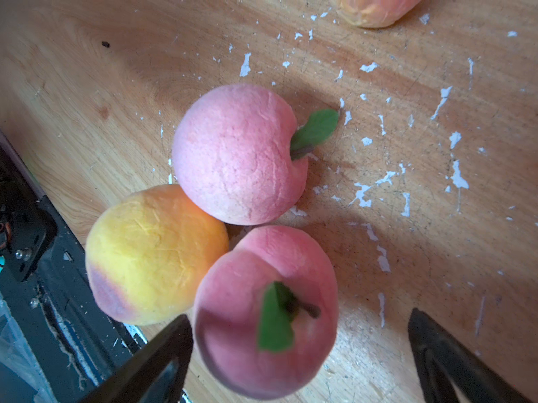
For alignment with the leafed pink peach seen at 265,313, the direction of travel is left.
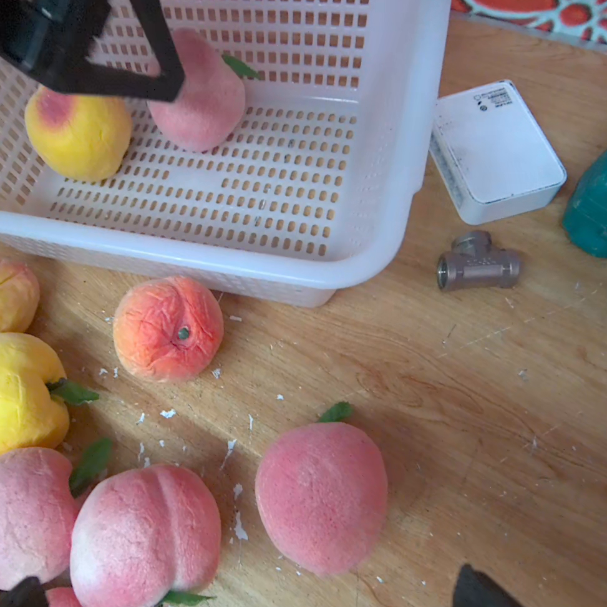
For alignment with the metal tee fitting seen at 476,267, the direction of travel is right.
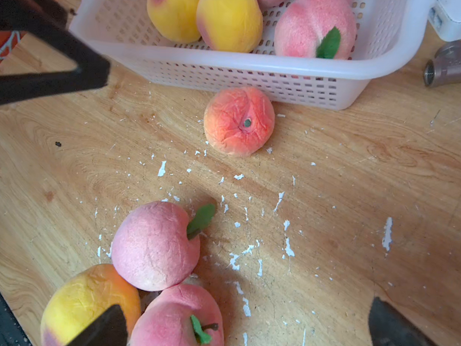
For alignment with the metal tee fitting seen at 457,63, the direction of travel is right.
